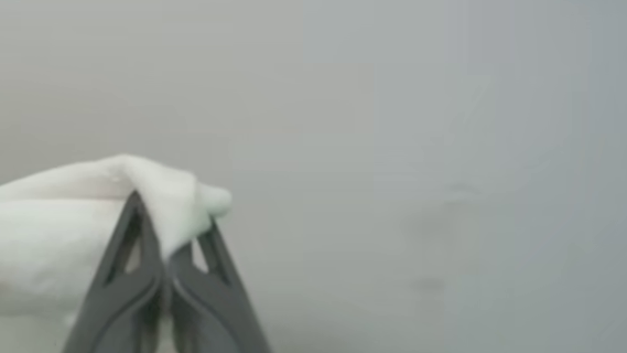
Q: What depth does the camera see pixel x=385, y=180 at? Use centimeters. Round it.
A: Looks like 68 cm.
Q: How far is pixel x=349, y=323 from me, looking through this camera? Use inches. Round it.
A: The camera is 31 in from pixel x=349, y=323.
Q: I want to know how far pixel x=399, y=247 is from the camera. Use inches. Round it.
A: It's about 29 in away.
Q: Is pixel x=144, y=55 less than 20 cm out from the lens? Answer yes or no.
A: no
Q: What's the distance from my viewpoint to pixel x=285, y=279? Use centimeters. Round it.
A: About 74 cm.
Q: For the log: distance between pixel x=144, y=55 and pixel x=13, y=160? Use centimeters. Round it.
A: Just about 23 cm.
